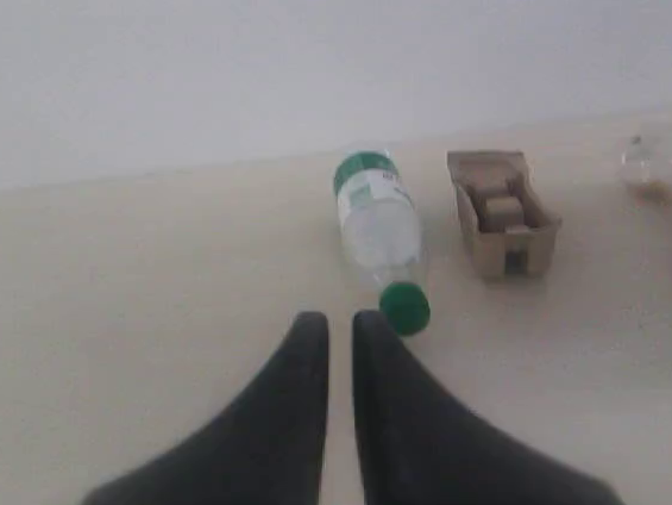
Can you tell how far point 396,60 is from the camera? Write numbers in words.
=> six hundred twelve millimetres
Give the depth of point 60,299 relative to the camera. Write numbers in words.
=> five hundred four millimetres
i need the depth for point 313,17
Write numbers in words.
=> five hundred eighty millimetres
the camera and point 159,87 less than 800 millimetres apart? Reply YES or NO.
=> YES
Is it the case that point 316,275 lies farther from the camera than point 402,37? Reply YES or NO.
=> NO
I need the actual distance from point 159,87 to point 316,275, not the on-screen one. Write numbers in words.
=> two hundred ninety-two millimetres
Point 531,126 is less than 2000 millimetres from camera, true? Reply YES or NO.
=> YES
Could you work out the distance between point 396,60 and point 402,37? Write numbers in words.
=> twenty-four millimetres
